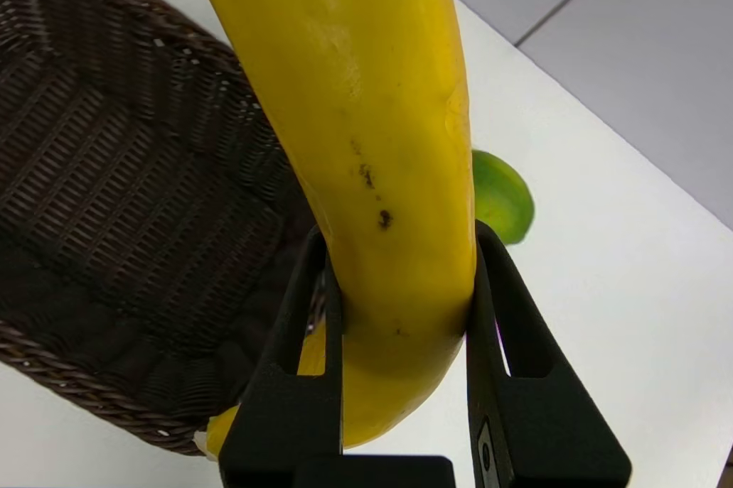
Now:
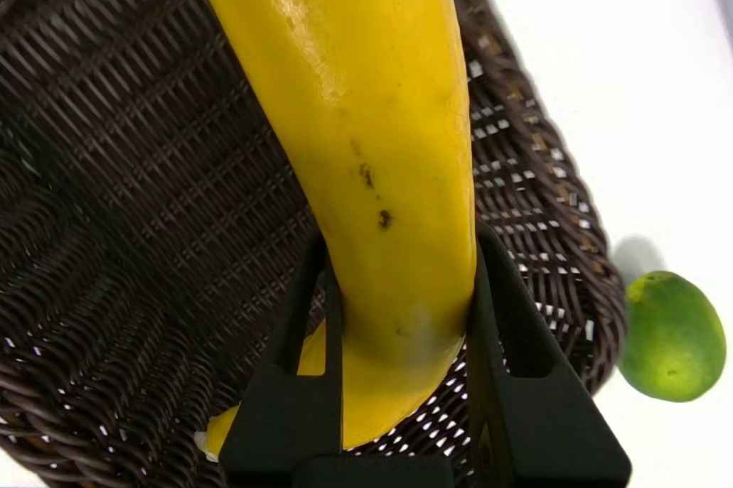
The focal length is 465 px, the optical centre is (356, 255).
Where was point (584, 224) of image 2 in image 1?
hidden
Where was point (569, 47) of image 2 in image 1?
hidden
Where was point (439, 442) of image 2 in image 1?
hidden
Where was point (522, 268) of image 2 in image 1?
hidden
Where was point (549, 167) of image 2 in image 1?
hidden
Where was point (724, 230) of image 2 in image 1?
[532, 118]
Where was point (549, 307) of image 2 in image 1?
hidden
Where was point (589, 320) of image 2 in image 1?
hidden
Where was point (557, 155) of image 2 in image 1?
hidden
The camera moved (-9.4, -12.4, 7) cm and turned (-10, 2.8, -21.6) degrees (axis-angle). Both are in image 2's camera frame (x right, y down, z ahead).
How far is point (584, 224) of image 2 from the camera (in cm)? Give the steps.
Match in image 1: hidden, so can't triangulate
Estimated depth ≈ 19.3 cm
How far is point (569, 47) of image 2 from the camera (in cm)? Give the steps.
Match in image 1: hidden, so can't triangulate
Estimated depth ≈ 30.2 cm
